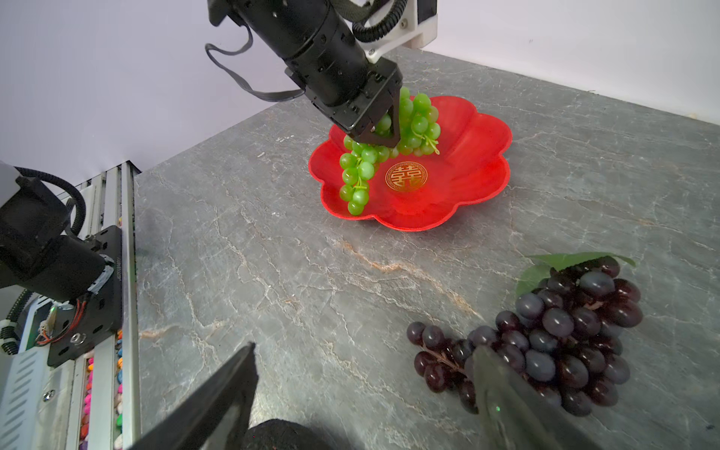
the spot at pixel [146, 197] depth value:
46 cm
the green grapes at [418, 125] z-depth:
29 cm
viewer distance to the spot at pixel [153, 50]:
49 cm
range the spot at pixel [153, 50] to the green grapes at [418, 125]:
56 cm
